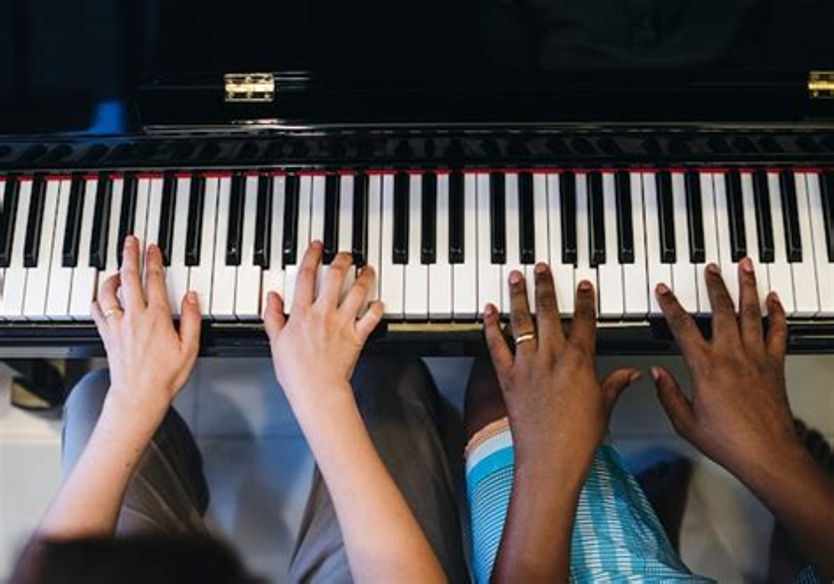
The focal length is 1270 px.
The estimated distance from the white piano key at pixel [440, 259] to the black piano key at pixel [597, 219] is 0.16 metres.
The estimated depth of the black piano key at pixel [597, 219] from the camera is 1.29 metres.
The object referred to as the black piano key at pixel [597, 219] is roughly 0.09 metres long.
The estimated length of the white piano key at pixel [440, 259] is 0.15 metres.
